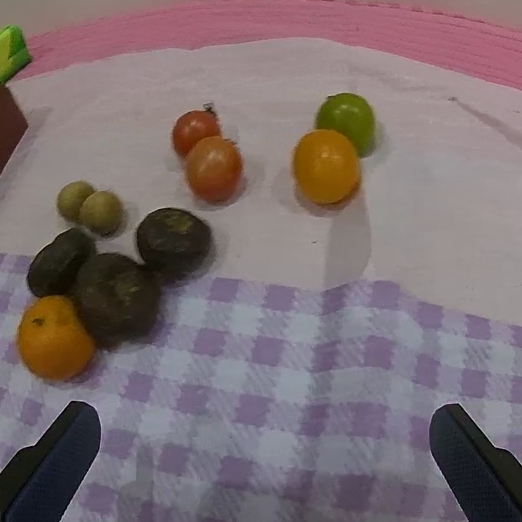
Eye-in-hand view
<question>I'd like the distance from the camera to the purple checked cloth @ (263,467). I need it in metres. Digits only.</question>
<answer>0.141</answer>
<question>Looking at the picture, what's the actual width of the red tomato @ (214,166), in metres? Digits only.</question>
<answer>0.030</answer>
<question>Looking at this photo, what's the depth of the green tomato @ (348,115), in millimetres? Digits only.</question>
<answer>194</answer>
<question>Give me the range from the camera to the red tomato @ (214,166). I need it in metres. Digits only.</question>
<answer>0.190</answer>
